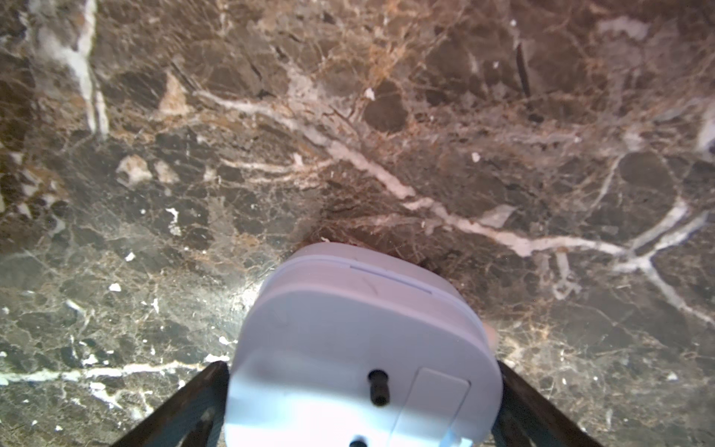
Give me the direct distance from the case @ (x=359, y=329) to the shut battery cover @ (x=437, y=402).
3.5 cm
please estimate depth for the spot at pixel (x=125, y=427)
15.3 cm
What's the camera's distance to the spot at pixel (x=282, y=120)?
10.0 cm
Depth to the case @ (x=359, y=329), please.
7.6 cm
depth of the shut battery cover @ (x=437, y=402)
8.0 cm
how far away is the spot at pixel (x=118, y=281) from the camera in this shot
12.6 cm
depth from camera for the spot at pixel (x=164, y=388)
14.2 cm
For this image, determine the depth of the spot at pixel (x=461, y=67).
9.0 cm
